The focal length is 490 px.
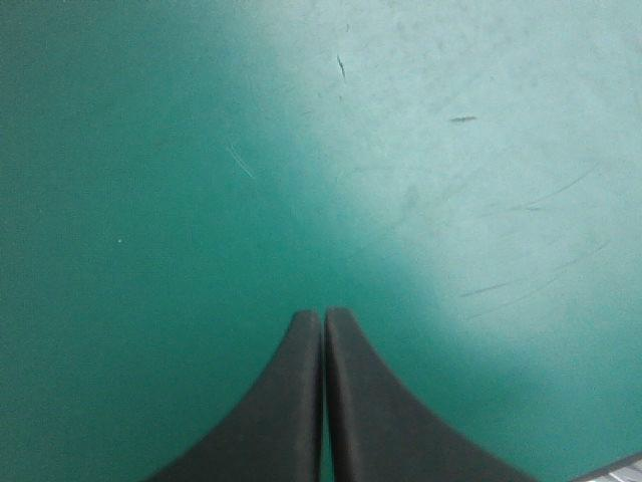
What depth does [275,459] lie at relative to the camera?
0.205 ft

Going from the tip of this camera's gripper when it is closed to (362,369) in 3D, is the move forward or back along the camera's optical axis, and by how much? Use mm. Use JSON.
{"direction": "back", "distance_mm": 32}

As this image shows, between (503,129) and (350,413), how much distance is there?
0.437 ft

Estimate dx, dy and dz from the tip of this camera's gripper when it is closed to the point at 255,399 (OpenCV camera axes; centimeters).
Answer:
(-1.1, -0.2, -4.0)

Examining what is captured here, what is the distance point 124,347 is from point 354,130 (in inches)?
4.79

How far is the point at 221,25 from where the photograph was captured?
19.7 centimetres

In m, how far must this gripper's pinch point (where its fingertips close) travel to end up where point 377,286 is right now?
0.063

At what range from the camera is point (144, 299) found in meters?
0.193

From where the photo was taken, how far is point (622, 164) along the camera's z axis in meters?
0.169

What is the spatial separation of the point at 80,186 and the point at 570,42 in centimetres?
19.2

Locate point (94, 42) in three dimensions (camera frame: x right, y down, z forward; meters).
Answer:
(-0.091, -0.071, 0.205)

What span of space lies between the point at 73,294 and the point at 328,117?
12.2 cm

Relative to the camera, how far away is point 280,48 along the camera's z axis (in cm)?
19.2

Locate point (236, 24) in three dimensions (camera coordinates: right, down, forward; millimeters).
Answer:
(-32, -75, 196)

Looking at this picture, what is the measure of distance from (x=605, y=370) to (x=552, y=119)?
86 millimetres

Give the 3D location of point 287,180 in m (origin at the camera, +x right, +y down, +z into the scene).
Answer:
(-0.011, -0.014, 0.188)

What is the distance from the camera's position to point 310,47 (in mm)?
191

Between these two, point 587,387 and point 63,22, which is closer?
point 587,387

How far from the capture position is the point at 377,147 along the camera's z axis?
0.602 feet

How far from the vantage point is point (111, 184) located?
0.199m

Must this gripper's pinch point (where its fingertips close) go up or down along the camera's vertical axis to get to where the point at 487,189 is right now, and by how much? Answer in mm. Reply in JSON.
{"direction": "up", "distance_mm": 41}

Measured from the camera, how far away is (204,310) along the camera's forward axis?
0.621ft

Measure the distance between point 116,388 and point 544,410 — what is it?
6.10 inches
